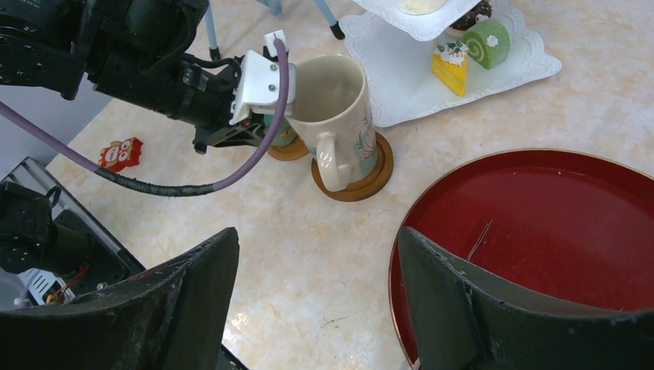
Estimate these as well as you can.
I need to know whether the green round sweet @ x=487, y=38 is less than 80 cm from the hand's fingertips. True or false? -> True
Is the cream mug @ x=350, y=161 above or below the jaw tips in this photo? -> Above
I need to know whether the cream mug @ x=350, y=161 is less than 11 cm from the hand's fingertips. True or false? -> False
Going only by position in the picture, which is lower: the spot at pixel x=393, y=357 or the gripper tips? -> The spot at pixel x=393, y=357
